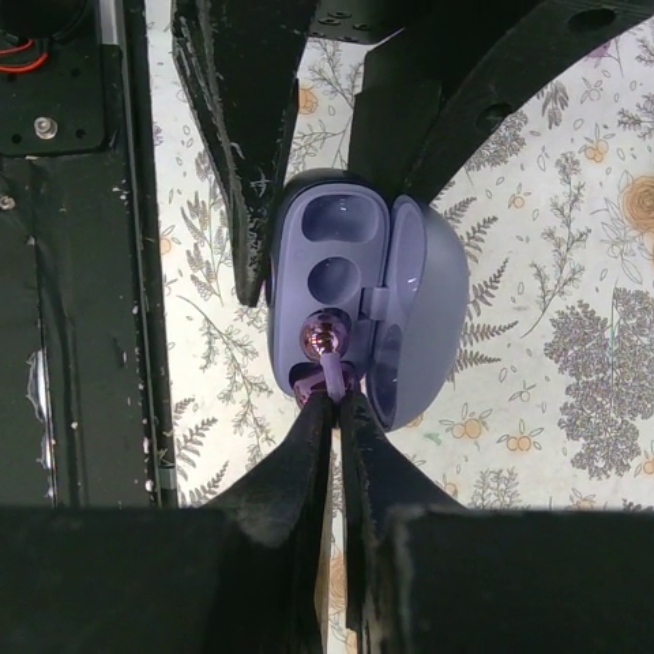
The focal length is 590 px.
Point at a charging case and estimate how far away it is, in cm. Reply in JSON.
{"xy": [369, 259], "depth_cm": 14.9}
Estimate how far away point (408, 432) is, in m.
0.391
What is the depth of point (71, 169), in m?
0.381
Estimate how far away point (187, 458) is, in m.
0.382
